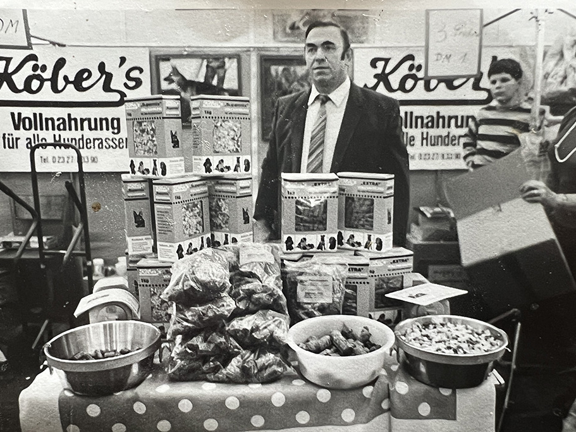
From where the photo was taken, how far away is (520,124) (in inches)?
78.0

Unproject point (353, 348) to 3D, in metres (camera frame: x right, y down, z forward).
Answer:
(0.23, 0.47, 1.68)

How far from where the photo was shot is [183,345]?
171 centimetres

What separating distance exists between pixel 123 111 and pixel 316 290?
108 cm

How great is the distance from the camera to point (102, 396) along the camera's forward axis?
66.3 inches

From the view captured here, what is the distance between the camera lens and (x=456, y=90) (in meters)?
1.95

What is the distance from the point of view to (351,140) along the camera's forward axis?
2008 millimetres

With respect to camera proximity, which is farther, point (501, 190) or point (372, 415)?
point (501, 190)

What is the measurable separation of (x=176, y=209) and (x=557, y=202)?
63.4 inches

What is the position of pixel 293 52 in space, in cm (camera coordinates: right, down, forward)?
(2, -67, 193)

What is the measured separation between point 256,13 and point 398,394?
1550mm

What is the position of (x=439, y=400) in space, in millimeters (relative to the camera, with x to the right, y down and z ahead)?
(546, 661, 1686)

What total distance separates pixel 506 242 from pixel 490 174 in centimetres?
31

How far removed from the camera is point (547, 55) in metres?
1.93

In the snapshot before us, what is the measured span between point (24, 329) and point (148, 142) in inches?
38.2

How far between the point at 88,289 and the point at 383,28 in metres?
1.65

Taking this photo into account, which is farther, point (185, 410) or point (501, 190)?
point (501, 190)

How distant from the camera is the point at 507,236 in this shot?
6.70 ft

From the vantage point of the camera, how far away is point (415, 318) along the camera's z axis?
6.19 feet

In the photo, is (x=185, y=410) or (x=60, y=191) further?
(x=60, y=191)

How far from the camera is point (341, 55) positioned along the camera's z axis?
193 cm
